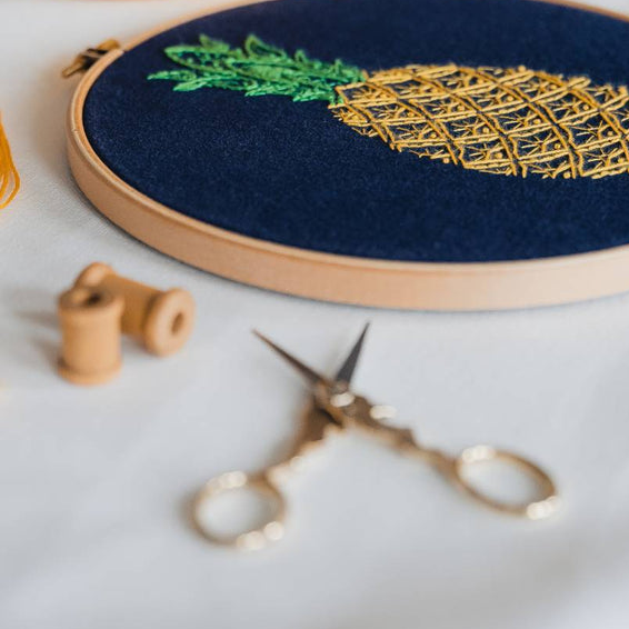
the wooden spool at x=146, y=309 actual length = 3.0 cm.
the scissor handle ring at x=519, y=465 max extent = 2.5 cm.
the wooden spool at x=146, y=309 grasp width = 1.3 cm.
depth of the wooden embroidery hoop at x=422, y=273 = 44.5 cm.
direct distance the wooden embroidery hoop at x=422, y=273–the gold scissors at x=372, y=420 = 4.8 cm.
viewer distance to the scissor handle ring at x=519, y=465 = 40.7 cm.
